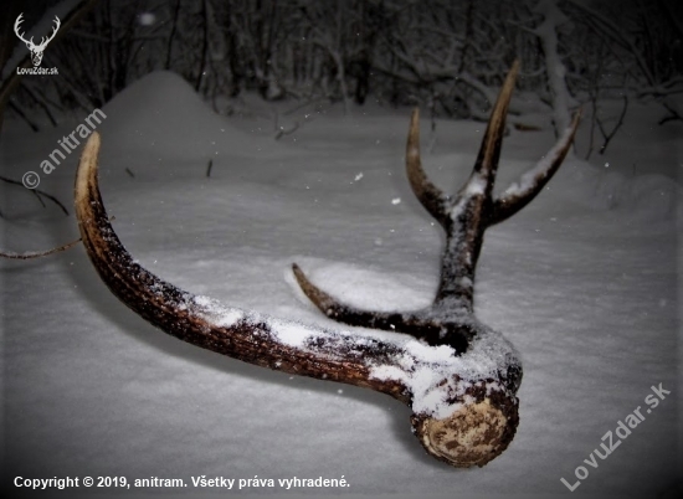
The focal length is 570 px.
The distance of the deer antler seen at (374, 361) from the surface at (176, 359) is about 188 mm.
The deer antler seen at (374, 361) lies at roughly 396 mm from the camera.
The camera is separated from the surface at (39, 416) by 421 mm.
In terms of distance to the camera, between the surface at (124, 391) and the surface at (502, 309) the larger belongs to the surface at (502, 309).
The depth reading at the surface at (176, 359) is 486 mm.
